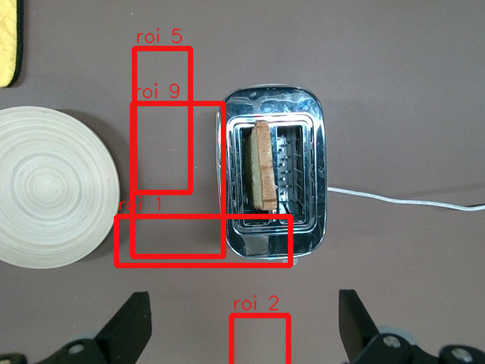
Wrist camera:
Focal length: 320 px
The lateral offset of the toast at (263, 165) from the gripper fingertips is 0.9 centimetres right.
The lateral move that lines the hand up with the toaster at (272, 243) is 2.2 centimetres right.
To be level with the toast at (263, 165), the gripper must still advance 24.7 centimetres.
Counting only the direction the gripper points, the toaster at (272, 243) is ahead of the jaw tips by 29.3 centimetres.
